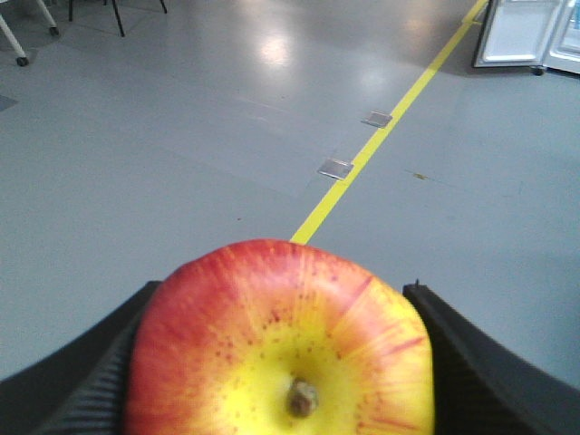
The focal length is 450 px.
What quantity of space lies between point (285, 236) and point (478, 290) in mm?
648

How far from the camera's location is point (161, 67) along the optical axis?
2591 mm

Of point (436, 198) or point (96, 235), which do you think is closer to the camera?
point (96, 235)

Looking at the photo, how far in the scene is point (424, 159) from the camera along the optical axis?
191.7cm

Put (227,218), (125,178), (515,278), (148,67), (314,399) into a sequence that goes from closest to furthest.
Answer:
(314,399)
(515,278)
(227,218)
(125,178)
(148,67)

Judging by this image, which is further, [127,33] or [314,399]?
[127,33]

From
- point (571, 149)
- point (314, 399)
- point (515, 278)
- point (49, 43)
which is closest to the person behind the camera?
point (314, 399)

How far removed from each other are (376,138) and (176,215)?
0.968 metres

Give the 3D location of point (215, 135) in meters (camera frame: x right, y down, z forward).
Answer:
(-0.339, -0.312, 2.070)

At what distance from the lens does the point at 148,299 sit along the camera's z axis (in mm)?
102

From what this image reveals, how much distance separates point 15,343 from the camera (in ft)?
4.216

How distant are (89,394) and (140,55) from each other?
2.911 m

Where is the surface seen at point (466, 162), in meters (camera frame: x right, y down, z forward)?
(0.753, -0.170, 1.902)

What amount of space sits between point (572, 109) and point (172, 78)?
2075 millimetres

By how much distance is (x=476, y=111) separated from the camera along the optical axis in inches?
87.29

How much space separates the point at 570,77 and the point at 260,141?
178.8 centimetres

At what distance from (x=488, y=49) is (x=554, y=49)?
392 millimetres

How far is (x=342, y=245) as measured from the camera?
1552 millimetres

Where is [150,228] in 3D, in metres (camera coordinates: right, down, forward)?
(-0.497, 0.094, 1.621)

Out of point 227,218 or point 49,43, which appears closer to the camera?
point 227,218

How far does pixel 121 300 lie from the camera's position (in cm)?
137.4

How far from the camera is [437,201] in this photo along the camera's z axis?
1718 millimetres

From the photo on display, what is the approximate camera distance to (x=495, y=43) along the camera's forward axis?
2.372m
